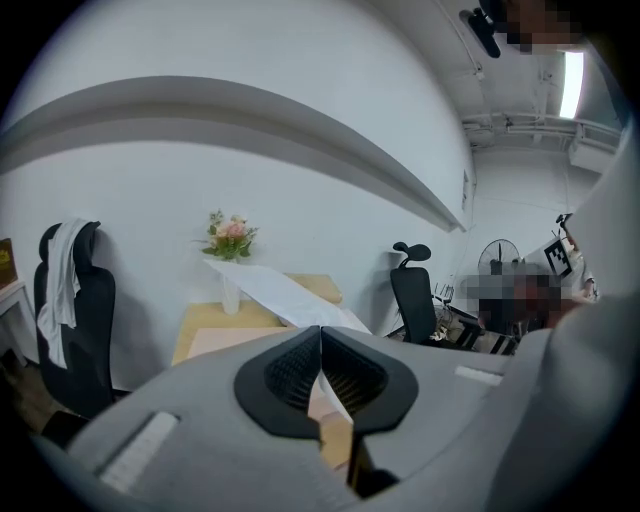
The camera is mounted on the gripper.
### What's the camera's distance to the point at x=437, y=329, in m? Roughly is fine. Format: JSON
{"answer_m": 0.99}

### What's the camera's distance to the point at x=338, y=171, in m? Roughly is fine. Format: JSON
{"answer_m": 0.70}

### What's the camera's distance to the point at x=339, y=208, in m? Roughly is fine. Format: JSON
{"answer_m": 0.75}

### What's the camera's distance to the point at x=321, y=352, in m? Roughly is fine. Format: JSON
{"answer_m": 0.10}

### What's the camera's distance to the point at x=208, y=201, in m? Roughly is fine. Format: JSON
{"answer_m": 0.45}

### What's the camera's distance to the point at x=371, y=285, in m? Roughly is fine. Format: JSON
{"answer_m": 1.07}

